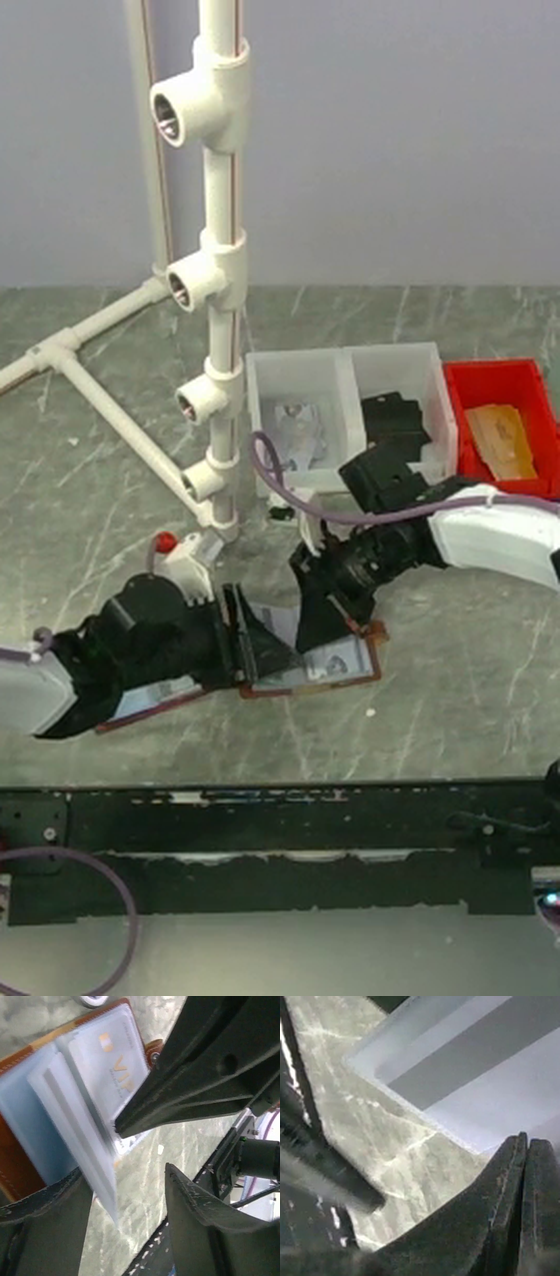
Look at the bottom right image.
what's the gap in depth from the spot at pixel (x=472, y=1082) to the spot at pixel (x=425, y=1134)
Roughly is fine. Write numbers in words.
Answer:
sixty-eight millimetres
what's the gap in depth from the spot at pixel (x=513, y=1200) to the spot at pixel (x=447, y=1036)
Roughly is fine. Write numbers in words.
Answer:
forty-seven millimetres
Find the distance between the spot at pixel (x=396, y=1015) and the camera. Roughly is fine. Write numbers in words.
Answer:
one hundred forty-nine millimetres
